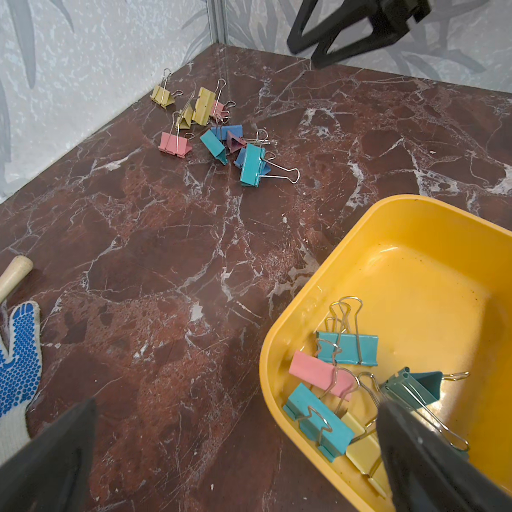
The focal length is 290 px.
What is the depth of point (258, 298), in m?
0.311
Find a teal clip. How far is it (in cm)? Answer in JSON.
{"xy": [211, 141], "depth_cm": 43.1}
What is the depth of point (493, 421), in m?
0.213
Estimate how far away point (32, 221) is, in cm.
41.1
